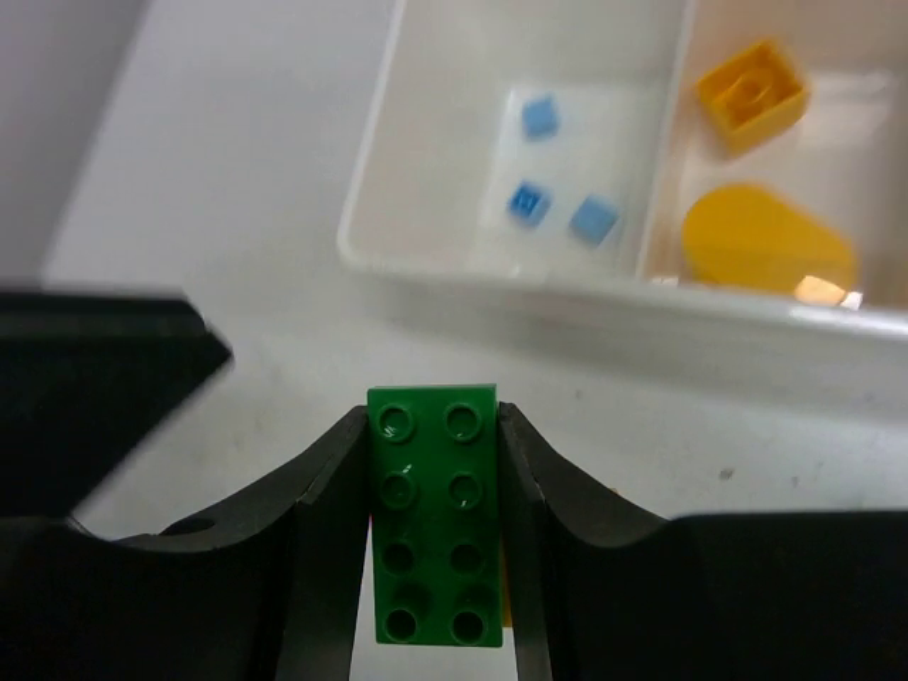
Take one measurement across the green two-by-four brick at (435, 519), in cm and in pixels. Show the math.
Physical size ≈ 6.2 cm
Edges: (432, 387), (438, 644)
Apparent size = sqrt((438 - 432)^2 + (644 - 387)^2) = 257 px
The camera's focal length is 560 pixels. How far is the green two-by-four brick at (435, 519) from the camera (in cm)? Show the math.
Distance from the camera = focal length * physical size / apparent size = 560 * 6.2 / 257 = 13.5 cm
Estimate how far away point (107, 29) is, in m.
0.50
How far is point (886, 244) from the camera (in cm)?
21.7
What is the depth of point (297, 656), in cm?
7.4
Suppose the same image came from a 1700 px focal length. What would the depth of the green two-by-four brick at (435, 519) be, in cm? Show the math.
Distance from the camera = focal length * physical size / apparent size = 1700 * 6.2 / 257 = 41.0 cm
